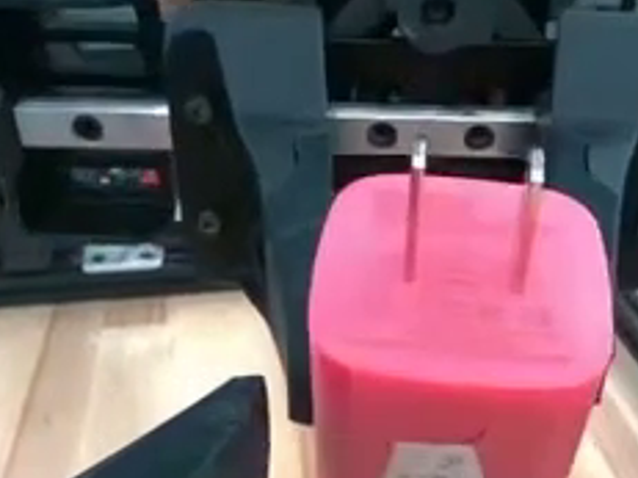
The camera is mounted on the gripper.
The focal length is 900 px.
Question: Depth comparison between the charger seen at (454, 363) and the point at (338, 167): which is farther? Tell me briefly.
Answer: My answer is the point at (338, 167).

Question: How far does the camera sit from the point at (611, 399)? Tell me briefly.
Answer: That's 49 centimetres.

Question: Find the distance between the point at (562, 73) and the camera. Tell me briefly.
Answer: Approximately 16 centimetres.

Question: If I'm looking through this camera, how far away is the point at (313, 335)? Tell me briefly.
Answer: It's 10 centimetres away.

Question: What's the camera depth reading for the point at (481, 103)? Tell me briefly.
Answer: The camera is 19 centimetres from the point at (481, 103).

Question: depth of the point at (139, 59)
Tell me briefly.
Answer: 19 centimetres or so.

